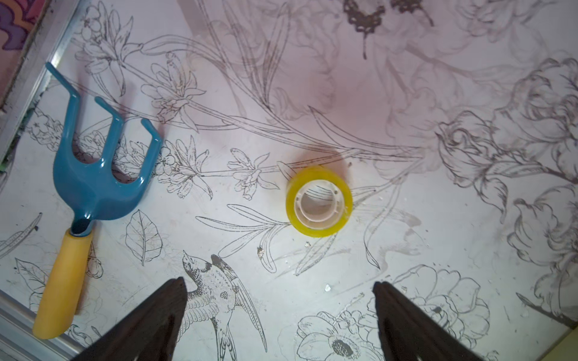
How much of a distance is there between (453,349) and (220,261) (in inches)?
6.17

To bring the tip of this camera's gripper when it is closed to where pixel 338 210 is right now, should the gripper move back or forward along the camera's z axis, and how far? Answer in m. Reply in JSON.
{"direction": "forward", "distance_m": 0.050}

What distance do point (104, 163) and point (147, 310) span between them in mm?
130

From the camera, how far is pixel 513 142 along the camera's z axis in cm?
14.5

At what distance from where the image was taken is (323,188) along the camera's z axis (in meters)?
0.158

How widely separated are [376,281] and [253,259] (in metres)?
0.107

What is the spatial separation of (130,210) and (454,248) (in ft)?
0.853

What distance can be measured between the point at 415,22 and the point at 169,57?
16.6cm

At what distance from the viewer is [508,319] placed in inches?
6.95

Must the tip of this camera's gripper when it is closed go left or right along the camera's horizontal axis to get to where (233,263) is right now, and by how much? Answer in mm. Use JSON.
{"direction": "left", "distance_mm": 40}

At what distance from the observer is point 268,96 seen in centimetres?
14.5

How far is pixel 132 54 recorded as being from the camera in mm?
141

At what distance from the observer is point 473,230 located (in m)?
0.160

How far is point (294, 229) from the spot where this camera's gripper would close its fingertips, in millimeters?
73

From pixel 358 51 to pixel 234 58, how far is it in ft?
0.277

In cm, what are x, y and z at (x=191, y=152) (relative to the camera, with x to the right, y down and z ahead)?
(-6.7, -1.7, 15.5)

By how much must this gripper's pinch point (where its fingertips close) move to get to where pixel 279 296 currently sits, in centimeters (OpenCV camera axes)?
(0.0, 5.0, 8.5)

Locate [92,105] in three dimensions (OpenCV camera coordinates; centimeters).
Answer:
(-13.9, -5.0, 15.0)

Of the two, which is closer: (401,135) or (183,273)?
(401,135)

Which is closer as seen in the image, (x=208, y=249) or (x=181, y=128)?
(x=181, y=128)

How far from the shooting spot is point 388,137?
0.485 feet

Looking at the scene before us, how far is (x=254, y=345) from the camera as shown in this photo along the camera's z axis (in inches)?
7.64

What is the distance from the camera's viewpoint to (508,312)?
17.5 cm

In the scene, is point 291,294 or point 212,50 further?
point 291,294

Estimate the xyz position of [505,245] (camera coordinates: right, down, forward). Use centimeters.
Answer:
(18.2, 5.2, 16.2)
